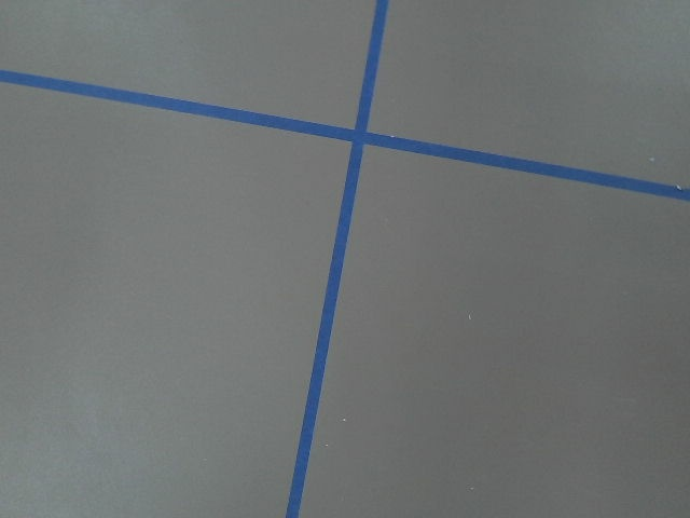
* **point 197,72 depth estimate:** 41.9 centimeters
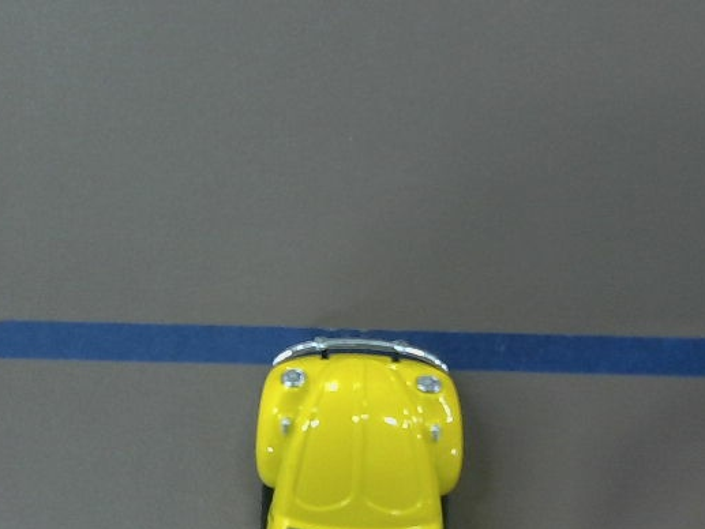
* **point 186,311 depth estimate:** 16.6 centimeters
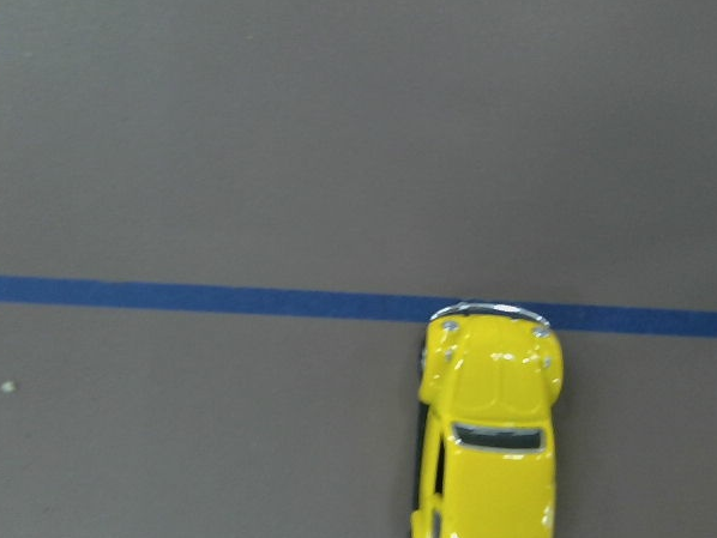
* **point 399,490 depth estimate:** 20.9 centimeters
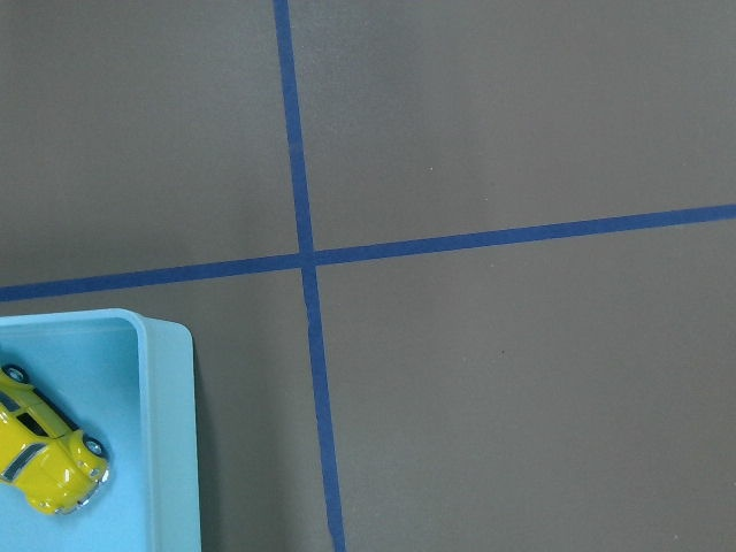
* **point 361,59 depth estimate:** 37.7 centimeters
